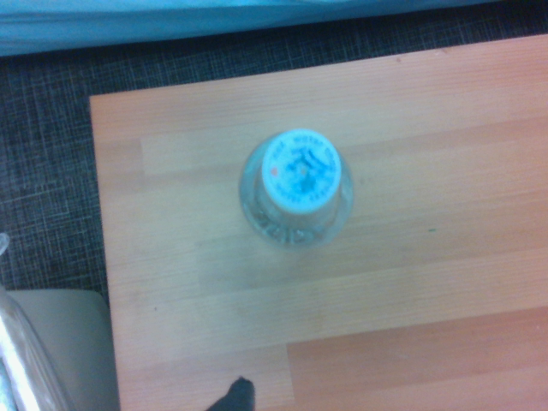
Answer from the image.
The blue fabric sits 26.6 inches from the camera.
